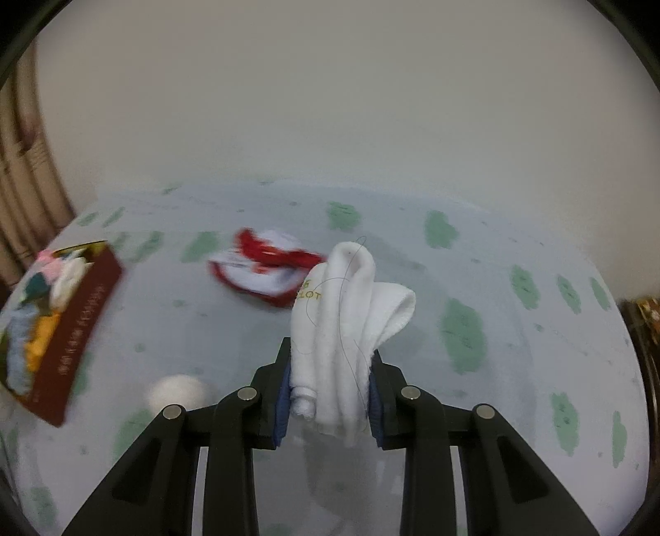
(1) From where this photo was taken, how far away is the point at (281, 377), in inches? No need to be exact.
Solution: 3 inches
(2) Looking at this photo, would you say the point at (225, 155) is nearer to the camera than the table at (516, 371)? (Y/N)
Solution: N
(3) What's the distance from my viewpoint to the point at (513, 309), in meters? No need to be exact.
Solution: 0.19 meters
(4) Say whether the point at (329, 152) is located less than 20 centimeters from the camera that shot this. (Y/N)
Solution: N
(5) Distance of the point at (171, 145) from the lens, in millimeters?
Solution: 303 millimeters
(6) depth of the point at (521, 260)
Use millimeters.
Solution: 236 millimeters
